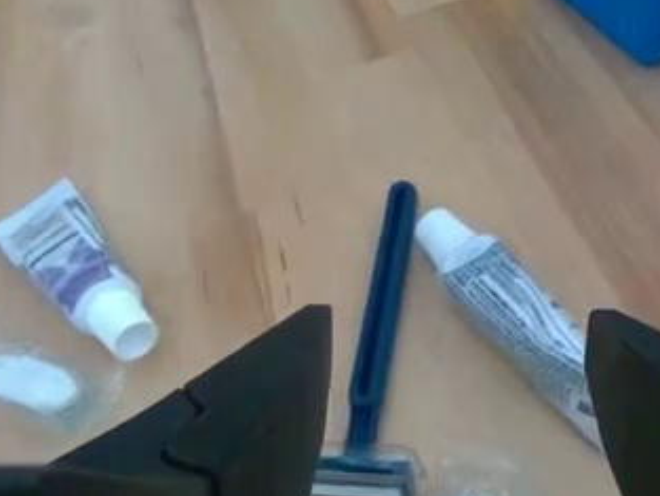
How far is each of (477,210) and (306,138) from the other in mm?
81

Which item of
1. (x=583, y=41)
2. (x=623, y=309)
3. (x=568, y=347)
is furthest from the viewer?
(x=583, y=41)

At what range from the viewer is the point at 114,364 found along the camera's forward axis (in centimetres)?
23.8

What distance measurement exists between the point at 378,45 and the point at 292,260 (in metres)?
0.122

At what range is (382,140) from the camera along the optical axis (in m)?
0.276

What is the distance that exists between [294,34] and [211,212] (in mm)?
109

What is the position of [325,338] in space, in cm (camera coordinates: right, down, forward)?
(0.0, 1.3, 10.5)

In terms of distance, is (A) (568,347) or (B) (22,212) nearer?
(A) (568,347)

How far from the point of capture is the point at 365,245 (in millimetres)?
247

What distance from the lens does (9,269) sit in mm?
272

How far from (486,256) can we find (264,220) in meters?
0.090

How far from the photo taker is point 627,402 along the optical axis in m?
0.087

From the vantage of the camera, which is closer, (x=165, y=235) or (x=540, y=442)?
(x=540, y=442)

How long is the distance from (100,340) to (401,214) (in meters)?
0.112

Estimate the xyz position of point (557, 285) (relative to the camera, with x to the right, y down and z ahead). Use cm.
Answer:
(7.6, 1.3, 22.1)

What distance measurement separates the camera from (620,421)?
89mm

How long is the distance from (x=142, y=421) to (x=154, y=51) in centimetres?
29.8

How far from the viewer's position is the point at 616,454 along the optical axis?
0.091 metres

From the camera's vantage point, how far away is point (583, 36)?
0.290 metres

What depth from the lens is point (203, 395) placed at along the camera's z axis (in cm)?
7.7

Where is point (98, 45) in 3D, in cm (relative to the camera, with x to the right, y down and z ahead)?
(-11.4, -10.1, 35.1)

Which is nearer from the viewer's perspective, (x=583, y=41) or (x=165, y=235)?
(x=165, y=235)

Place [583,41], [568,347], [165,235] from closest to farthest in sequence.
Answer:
[568,347]
[165,235]
[583,41]
